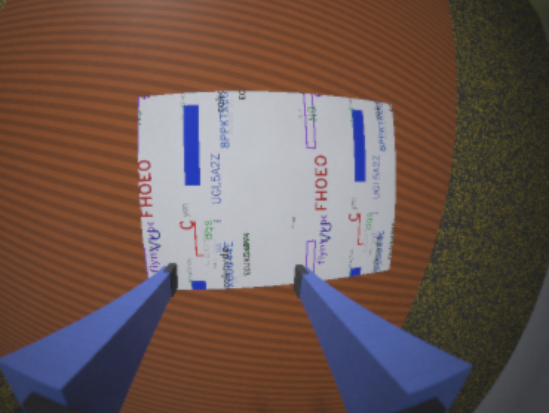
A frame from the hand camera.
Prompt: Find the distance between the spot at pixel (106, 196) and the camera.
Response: Roughly 22.3 cm from the viewpoint.

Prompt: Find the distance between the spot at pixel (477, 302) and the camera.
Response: Roughly 154.9 cm from the viewpoint.

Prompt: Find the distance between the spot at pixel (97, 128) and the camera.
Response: Roughly 21.2 cm from the viewpoint.

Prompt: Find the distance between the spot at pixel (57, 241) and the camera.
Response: Roughly 21.3 cm from the viewpoint.

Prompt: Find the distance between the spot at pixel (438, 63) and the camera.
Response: Roughly 29.6 cm from the viewpoint.

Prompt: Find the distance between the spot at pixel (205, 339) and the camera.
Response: Roughly 26.6 cm from the viewpoint.

